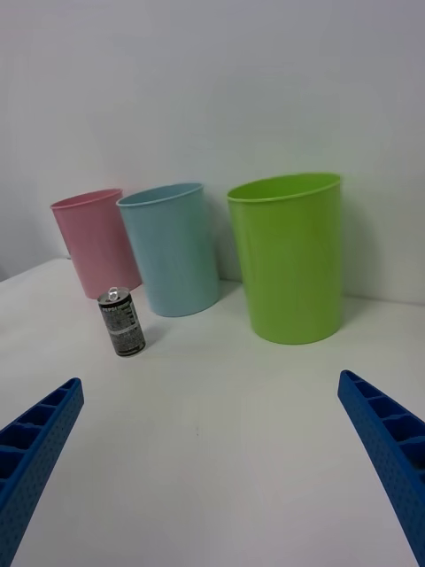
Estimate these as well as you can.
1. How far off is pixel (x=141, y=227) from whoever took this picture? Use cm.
The depth is 59.5 cm.
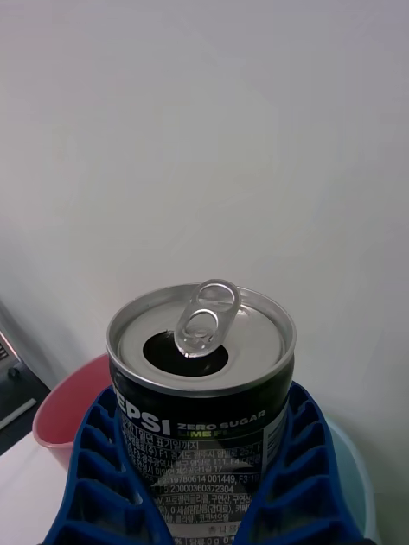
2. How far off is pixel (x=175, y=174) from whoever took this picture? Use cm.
The depth is 26.7 cm.
